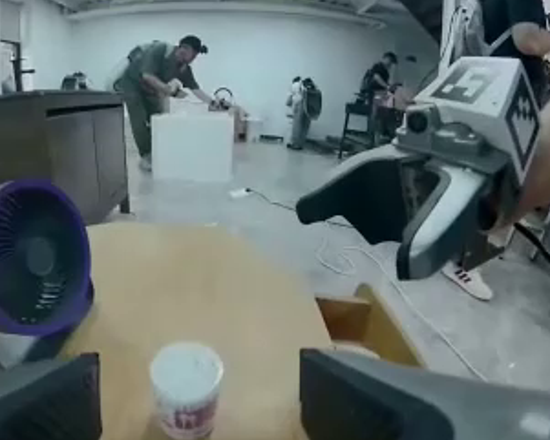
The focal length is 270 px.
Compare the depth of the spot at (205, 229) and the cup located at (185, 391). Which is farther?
the spot at (205, 229)
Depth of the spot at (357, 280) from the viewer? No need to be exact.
1.28 m
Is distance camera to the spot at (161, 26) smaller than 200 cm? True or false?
false
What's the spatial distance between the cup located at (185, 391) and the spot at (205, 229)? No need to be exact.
0.41 m
